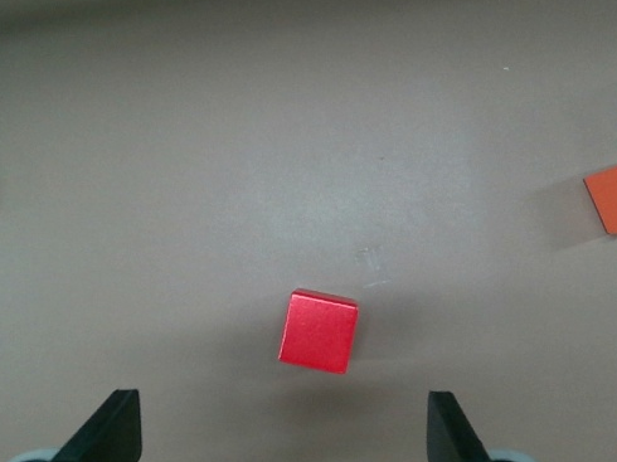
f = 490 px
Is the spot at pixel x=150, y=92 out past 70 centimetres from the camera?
No
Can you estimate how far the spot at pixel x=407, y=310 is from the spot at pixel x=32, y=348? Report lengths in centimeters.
30.2
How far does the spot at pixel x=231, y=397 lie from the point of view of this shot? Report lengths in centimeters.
38.8
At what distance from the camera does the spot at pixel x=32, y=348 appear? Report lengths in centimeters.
39.5
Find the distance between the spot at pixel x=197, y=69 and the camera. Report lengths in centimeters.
40.4
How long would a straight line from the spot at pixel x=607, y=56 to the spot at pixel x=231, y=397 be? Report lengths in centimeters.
41.3
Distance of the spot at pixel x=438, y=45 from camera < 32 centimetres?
No
